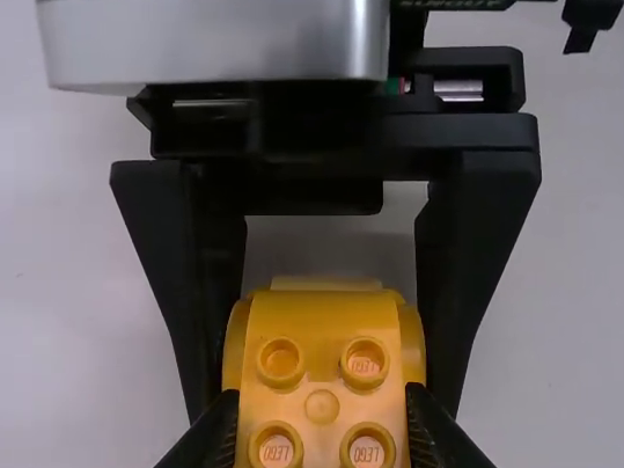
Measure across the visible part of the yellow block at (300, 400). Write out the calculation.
Physical size ≈ 3.1 cm
Edges: (240, 400), (404, 400)
Size in pixels = 404 - 240 = 164 px
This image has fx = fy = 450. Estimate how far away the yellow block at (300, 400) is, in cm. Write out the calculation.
Distance = focal length × physical size / size in pixels = 450 × 3.1 / 164 = 8.5 cm
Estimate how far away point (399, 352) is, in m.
0.091
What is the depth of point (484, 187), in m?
0.096
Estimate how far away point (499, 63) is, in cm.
10.7
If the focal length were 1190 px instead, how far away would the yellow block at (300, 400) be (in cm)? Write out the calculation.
Distance = focal length × physical size / size in pixels = 1190 × 3.1 / 164 = 22.5 cm
